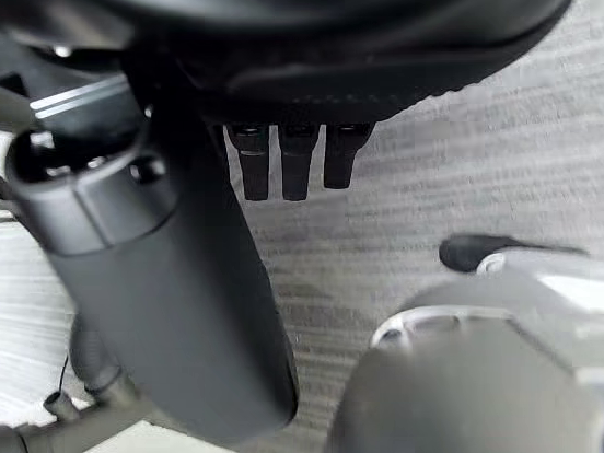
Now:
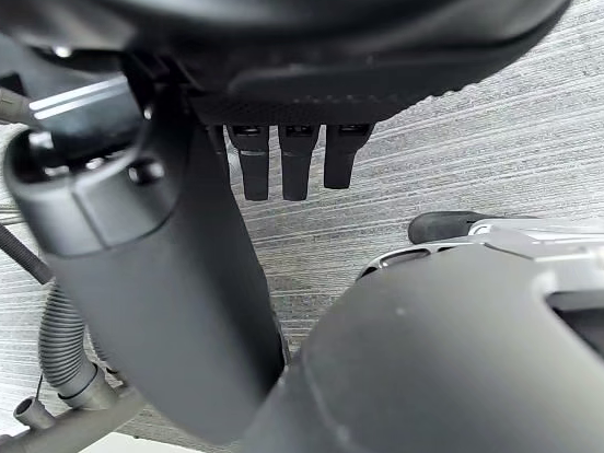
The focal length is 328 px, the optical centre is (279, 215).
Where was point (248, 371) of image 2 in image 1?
on the gripper
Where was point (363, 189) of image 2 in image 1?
[394, 205]
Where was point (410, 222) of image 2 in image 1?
[442, 242]
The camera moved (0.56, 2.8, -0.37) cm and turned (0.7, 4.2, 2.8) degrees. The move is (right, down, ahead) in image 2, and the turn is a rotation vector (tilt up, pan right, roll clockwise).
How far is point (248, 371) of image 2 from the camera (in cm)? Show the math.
Same point in image 1: it moves with the camera, so can't triangulate
Depth ≈ 7.5 cm
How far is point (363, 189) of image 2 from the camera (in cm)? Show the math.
Same point in image 1: (394, 205)
Lens distortion: small
With the camera's turn undone = (394, 205) rotated by (-0.7, -4.2, -2.8) degrees = (367, 204)
Parallax in y = 204 - 189 = 15 px
Pixels from centre = 204 - 215 = -11 px
Depth = (focal length · move down - pixels from centre · move ahead) / parallax = (328 · 2.8 - (-11) · (-0.37)) / 15 = (918.4 - 4.07) / 15 = 914.33 / 15 = 61.0 cm
